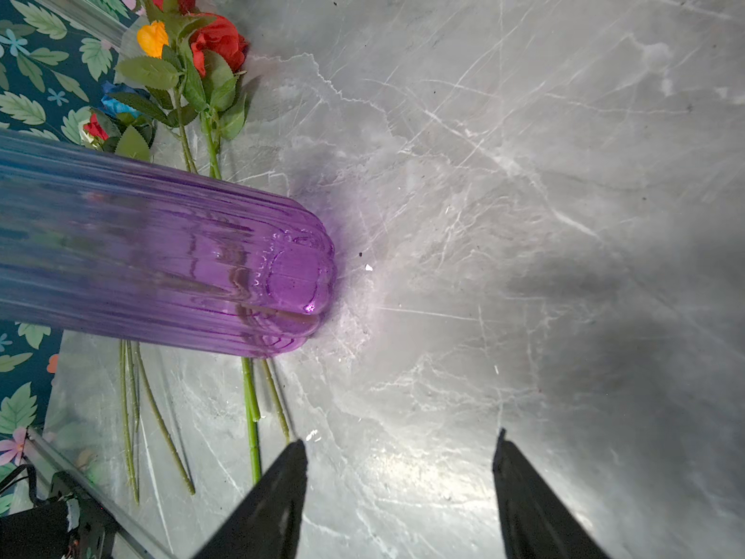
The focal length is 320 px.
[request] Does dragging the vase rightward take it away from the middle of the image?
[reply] No.
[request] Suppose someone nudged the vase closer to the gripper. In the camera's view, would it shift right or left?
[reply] Right.
